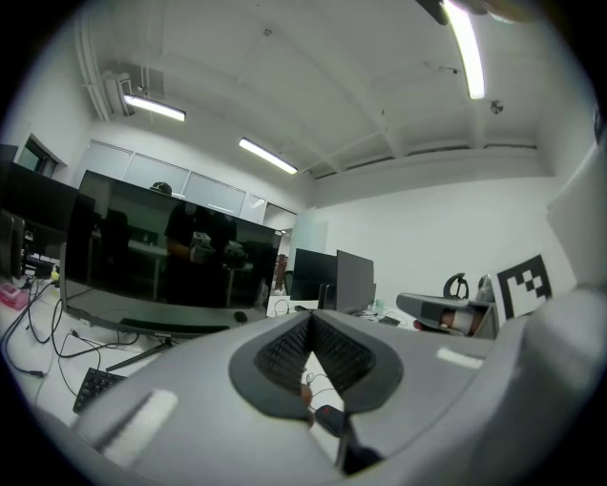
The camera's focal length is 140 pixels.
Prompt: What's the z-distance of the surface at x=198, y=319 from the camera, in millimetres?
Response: ~315 millimetres

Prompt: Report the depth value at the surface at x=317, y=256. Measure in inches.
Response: ~42.5 inches

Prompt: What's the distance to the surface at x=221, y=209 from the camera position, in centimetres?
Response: ~249.8 centimetres

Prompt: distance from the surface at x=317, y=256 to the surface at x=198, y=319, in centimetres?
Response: ~86.7 centimetres

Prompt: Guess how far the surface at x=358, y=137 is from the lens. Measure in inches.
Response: ~90.3 inches

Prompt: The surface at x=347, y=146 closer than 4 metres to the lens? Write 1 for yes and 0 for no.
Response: 1

